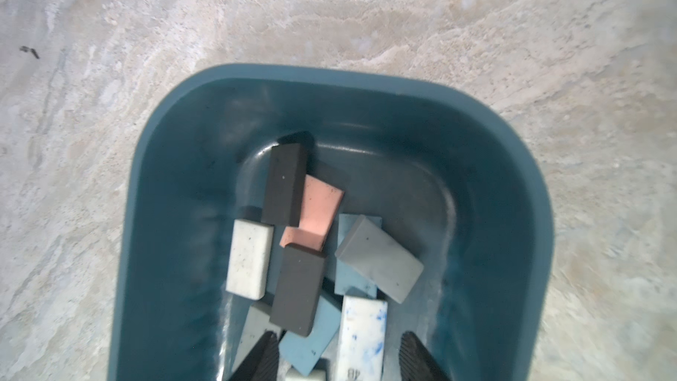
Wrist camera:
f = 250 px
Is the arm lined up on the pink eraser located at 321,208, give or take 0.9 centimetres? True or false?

false

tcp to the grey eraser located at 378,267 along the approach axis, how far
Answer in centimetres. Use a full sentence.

Ignoring sideways offset, the grey eraser located at 378,267 is ahead of the fingertips along the gripper's axis by 4.2 centimetres.

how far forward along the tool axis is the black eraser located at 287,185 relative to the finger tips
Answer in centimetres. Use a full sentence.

Along the gripper's pointing direction, the black eraser located at 287,185 lies ahead of the fingertips by 7.1 centimetres.

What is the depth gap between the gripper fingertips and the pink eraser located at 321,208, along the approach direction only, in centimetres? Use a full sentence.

To be level with the pink eraser located at 321,208, the gripper must still advance 6.8 centimetres.

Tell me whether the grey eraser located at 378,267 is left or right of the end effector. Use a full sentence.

Relative to my fingers, the grey eraser located at 378,267 is on my right.

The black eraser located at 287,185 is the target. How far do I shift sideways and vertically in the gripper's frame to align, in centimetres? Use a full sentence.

Aligning the claw with the black eraser located at 287,185 in the gripper's own frame takes 3.2 centimetres left and 3.2 centimetres up.

